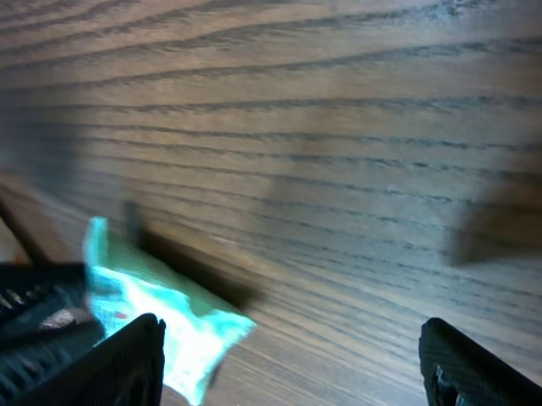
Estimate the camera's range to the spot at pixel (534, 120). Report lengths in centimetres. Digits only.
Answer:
7.2
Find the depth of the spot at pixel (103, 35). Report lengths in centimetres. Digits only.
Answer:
12.3
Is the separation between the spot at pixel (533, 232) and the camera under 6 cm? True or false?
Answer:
False.
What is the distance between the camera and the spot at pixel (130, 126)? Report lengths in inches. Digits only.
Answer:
5.6
